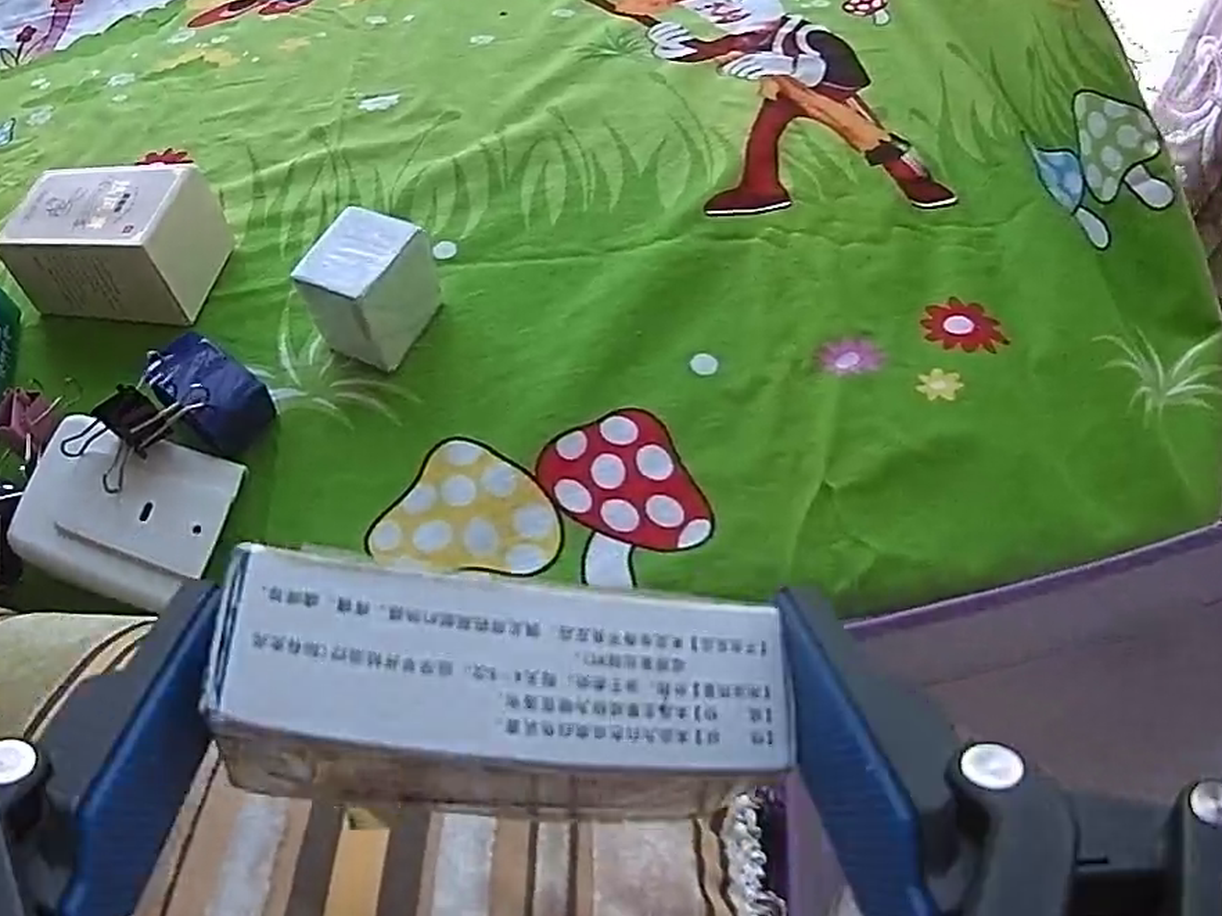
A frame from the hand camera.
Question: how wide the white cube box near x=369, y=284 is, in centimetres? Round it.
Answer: 5

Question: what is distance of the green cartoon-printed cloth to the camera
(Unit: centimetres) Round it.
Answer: 37

